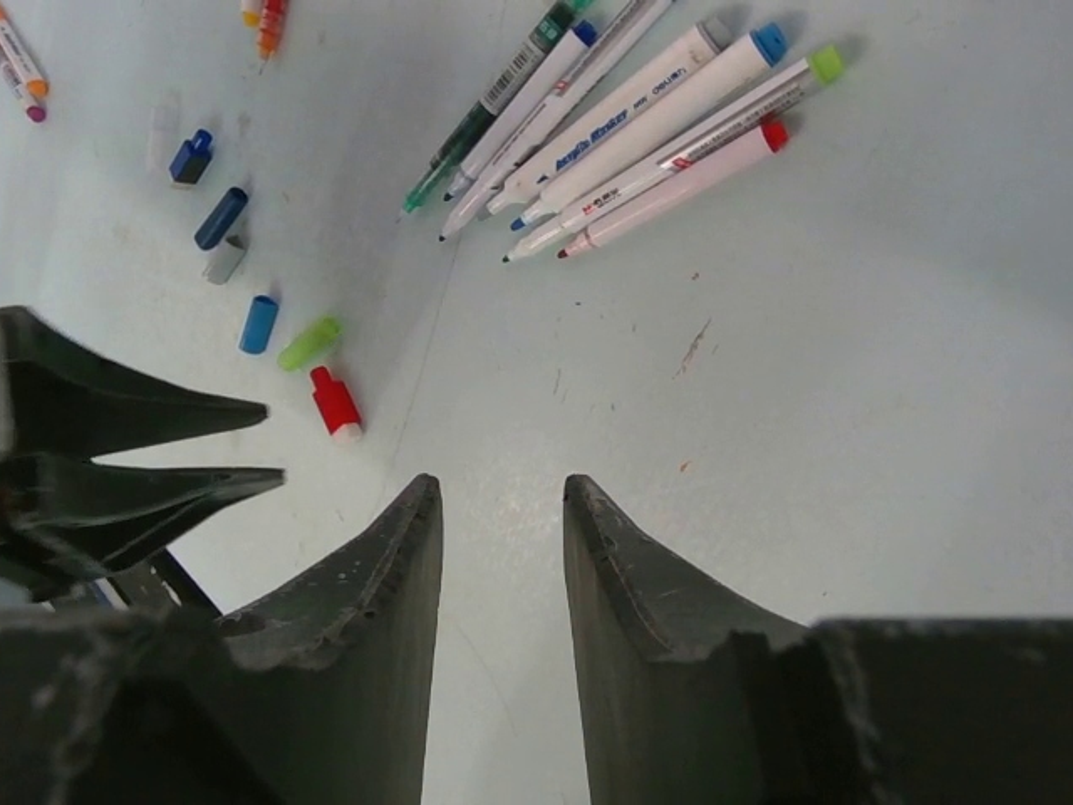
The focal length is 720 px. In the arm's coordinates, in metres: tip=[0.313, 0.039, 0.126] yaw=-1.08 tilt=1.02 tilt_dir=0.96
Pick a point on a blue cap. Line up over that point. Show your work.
Blue cap: at (767, 34)
Spot straight below the gripper: (714, 448)
Gap right in the image ~ 0.023 m
Gap up in the image ~ 0.127 m
Image right, in the arm's axes = (cos(yaw), sin(yaw)) = (cos(-1.08), sin(-1.08)) = (0.471, -0.882)
Image up, in the arm's axes = (-sin(yaw), cos(yaw)) = (0.882, 0.471)
Move = gap right * image right + gap up * image up = 0.023 * (0.471, -0.882) + 0.127 * (0.882, 0.471) = (0.123, 0.040) m
Goal = tip + move = (0.313, 0.039) + (0.123, 0.040) = (0.436, 0.079) m
Distance to move = sqrt(0.123**2 + 0.040**2) = 0.129 m
Already lined up (within 0.02 m)? 0.129 >= 0.02, so no
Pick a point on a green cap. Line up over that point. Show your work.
Green cap: at (317, 336)
Spot straight below the gripper: (714, 448)
Gap right in the image ~ -0.192 m
Gap up in the image ~ 0.047 m
Image right, in the arm's axes = (cos(yaw), sin(yaw)) = (cos(-1.08), sin(-1.08)) = (0.471, -0.882)
Image up, in the arm's axes = (-sin(yaw), cos(yaw)) = (0.882, 0.471)
Move = gap right * image right + gap up * image up = -0.192 * (0.471, -0.882) + 0.047 * (0.882, 0.471) = (-0.049, 0.191) m
Goal = tip + move = (0.313, 0.039) + (-0.049, 0.191) = (0.264, 0.230) m
Distance to move = sqrt((-0.049)**2 + 0.191**2) = 0.197 m
Already lined up (within 0.02 m)? 0.197 >= 0.02, so no
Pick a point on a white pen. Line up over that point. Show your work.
White pen: at (761, 141)
Spot straight below the gripper: (714, 448)
Gap right in the image ~ 0.020 m
Gap up in the image ~ 0.096 m
Image right, in the arm's axes = (cos(yaw), sin(yaw)) = (cos(-1.08), sin(-1.08)) = (0.471, -0.882)
Image up, in the arm's axes = (-sin(yaw), cos(yaw)) = (0.882, 0.471)
Move = gap right * image right + gap up * image up = 0.020 * (0.471, -0.882) + 0.096 * (0.882, 0.471) = (0.094, 0.028) m
Goal = tip + move = (0.313, 0.039) + (0.094, 0.028) = (0.407, 0.067) m
Distance to move = sqrt(0.094**2 + 0.028**2) = 0.098 m
Already lined up (within 0.02 m)? 0.098 >= 0.02, so no
